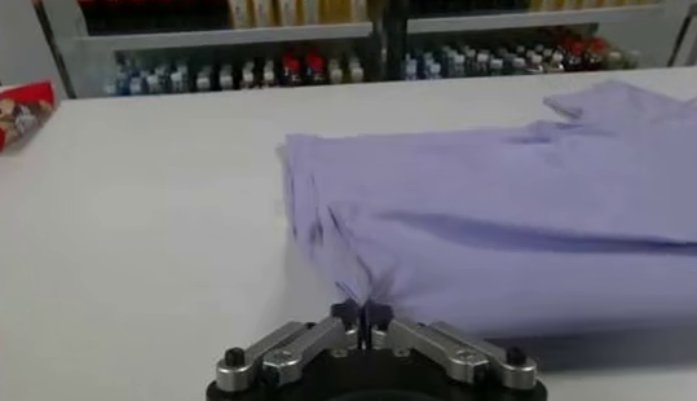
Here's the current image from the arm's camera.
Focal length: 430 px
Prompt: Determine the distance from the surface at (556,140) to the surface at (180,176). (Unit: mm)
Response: 386 mm

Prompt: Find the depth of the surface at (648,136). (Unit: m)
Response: 0.458 m

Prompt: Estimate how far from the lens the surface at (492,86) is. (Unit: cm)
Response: 60.5 cm

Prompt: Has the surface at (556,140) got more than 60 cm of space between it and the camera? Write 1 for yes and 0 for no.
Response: 0

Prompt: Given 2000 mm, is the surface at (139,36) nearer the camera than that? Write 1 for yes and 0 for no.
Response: 1

